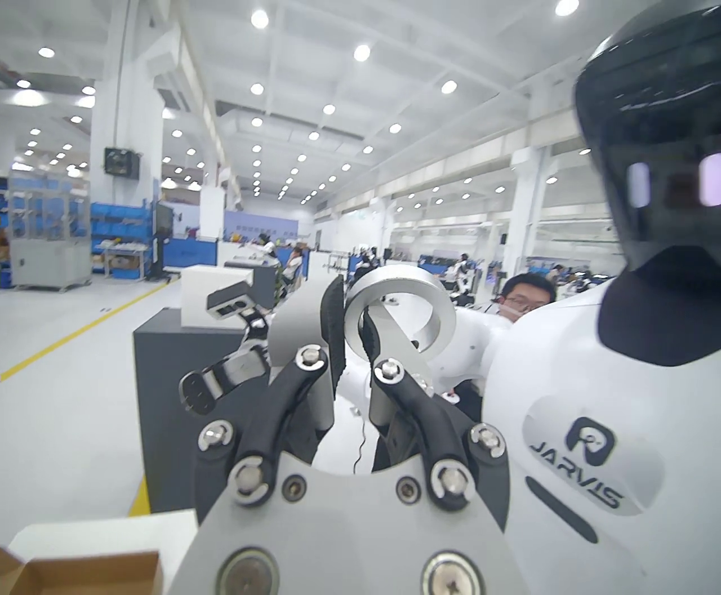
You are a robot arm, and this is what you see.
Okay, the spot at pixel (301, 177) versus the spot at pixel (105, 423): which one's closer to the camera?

spot at pixel (105, 423)

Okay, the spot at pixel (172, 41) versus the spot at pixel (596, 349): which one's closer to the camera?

spot at pixel (596, 349)

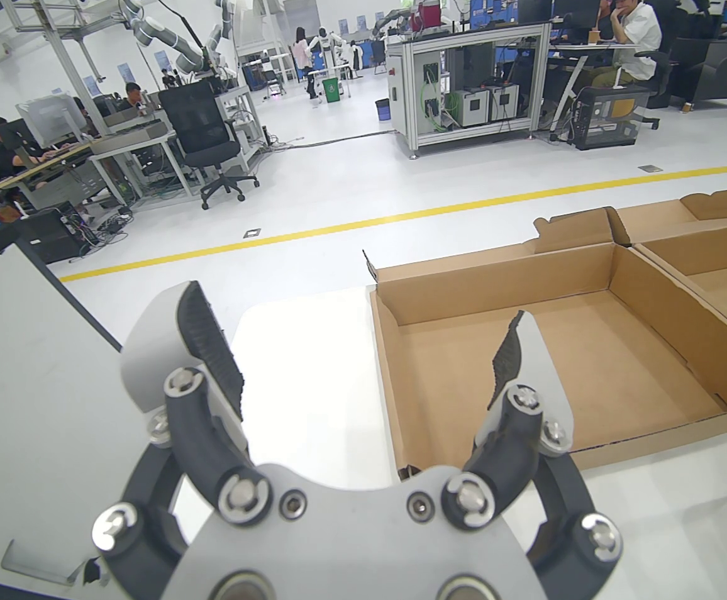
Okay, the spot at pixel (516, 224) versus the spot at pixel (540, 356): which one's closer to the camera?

spot at pixel (540, 356)

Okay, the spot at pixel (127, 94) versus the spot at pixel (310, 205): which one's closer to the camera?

spot at pixel (310, 205)

